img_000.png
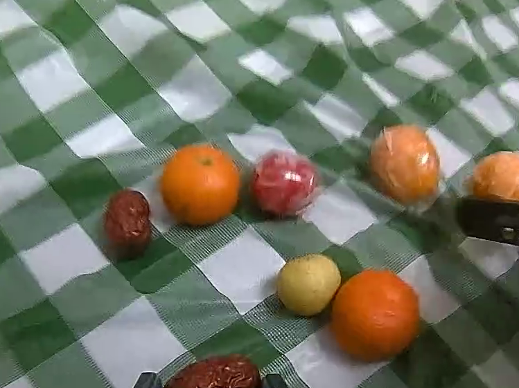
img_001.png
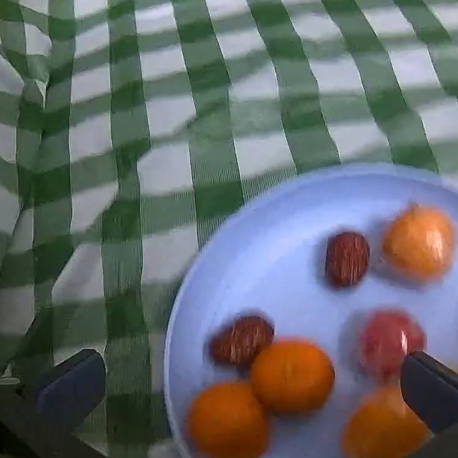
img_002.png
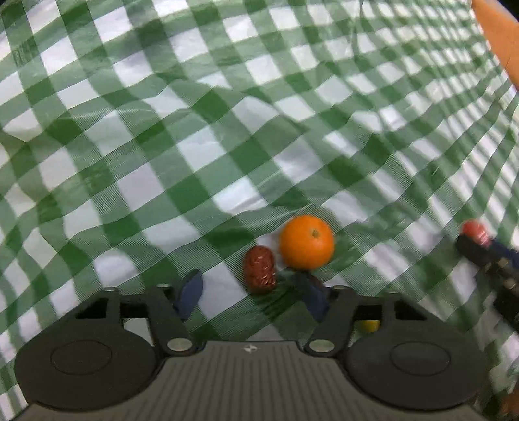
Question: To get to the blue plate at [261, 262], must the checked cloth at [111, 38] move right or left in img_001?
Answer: Right.

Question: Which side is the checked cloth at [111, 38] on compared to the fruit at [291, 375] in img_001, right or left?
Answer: Left.

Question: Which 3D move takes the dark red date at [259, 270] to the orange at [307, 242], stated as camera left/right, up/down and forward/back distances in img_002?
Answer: Right by 0.030 m, up by 0.018 m, back by 0.003 m.

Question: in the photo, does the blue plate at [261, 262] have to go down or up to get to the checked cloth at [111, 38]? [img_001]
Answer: Up.

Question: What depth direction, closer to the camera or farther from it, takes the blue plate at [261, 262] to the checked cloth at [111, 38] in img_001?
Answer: Farther.

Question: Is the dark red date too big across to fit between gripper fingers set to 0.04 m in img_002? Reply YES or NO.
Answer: NO.

